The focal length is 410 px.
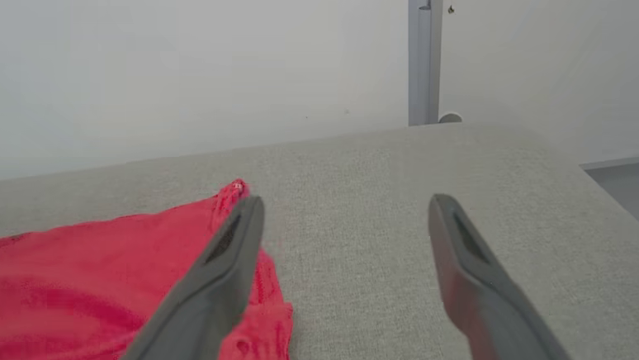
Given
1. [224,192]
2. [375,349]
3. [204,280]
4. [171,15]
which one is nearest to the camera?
[204,280]

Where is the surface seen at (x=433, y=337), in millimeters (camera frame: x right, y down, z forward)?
(65, 90, 242)

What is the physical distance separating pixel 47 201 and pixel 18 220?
0.093 feet

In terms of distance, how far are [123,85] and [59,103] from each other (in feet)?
0.302

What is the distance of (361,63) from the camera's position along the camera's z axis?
0.575 metres

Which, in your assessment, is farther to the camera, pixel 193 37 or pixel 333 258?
pixel 193 37

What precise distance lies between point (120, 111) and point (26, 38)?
0.458 ft

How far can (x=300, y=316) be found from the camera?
0.265m

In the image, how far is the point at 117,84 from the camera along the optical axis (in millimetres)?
547

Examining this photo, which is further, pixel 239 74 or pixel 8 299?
pixel 239 74

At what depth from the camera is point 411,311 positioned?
255 mm

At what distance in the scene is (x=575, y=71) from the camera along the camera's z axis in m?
0.636

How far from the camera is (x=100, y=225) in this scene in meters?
0.359

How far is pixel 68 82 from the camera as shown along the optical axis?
54.1cm

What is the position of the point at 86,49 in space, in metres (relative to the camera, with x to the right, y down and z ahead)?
(-0.300, -0.167, 0.518)

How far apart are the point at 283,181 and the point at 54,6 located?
0.381 metres

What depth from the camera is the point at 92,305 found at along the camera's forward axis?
286mm

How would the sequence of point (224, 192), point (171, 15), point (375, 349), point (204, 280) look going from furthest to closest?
1. point (171, 15)
2. point (224, 192)
3. point (375, 349)
4. point (204, 280)

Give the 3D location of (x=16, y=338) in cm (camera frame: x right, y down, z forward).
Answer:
(-19.4, 10.1, 27.5)

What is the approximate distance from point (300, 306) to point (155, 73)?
40.9cm

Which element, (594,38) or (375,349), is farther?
(594,38)

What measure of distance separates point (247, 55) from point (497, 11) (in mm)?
368

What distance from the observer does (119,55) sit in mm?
527
